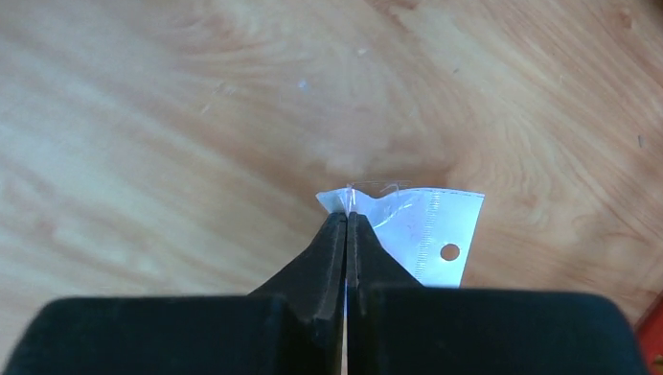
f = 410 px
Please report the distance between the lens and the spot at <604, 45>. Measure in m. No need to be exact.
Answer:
0.18 meters
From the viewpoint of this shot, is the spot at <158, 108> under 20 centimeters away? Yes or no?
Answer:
yes
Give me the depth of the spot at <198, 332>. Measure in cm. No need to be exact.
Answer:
3 centimeters
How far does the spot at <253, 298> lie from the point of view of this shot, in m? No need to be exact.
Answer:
0.03 meters
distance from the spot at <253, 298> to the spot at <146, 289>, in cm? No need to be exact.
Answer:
14 centimeters
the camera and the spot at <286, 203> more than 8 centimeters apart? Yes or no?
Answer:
yes
